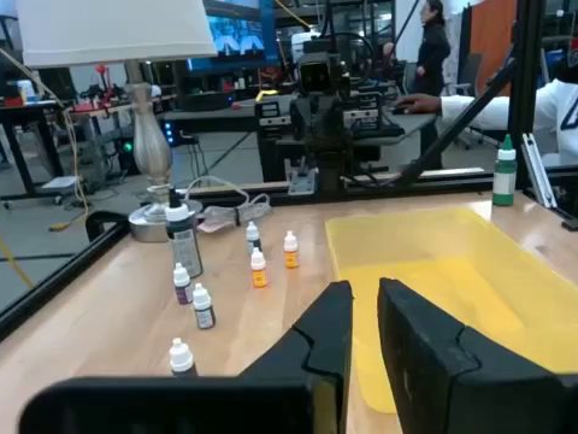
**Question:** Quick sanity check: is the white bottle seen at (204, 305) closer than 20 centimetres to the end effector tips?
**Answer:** No.

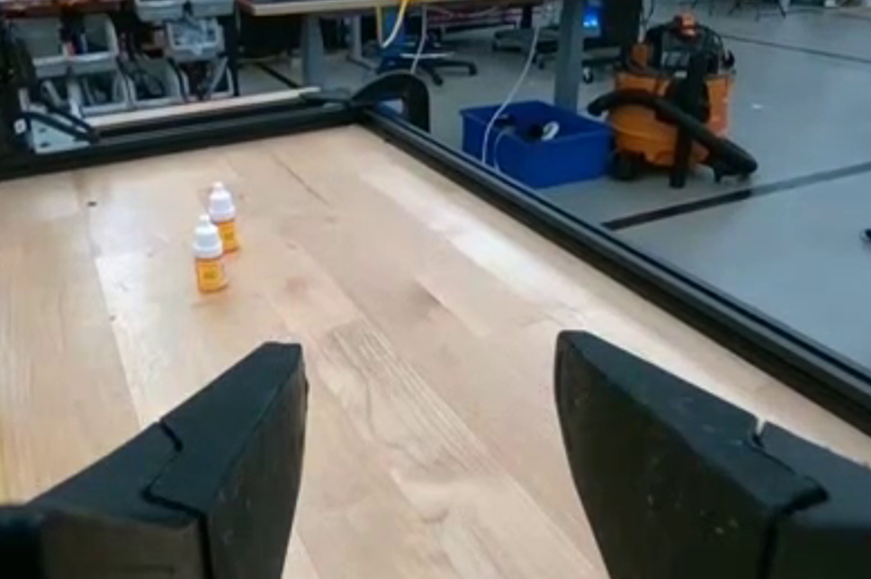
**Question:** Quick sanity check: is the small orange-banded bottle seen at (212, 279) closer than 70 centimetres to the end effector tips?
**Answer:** Yes.

